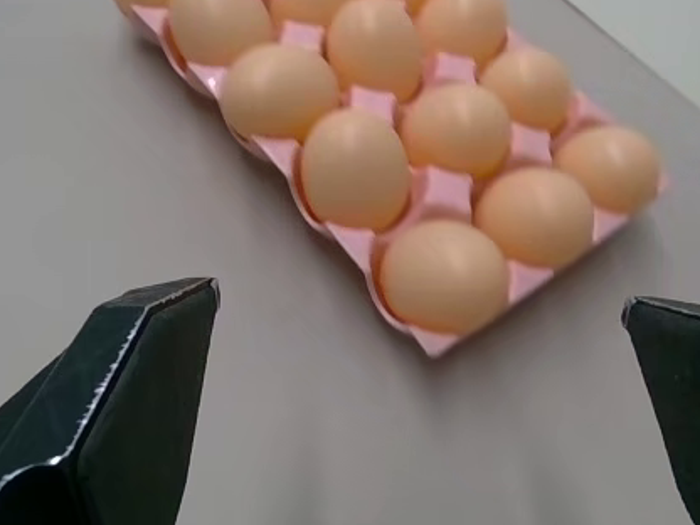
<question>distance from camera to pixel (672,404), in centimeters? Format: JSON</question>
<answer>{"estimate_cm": 8.9}</answer>
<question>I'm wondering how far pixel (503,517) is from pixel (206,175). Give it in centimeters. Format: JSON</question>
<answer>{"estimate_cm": 17.2}</answer>
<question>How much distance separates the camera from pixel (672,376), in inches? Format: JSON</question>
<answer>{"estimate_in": 3.5}</answer>
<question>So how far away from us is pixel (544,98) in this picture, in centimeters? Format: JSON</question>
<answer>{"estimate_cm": 26.2}</answer>
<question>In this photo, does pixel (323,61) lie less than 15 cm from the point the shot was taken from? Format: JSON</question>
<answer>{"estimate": false}</answer>
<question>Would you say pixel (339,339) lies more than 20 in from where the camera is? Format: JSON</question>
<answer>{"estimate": false}</answer>
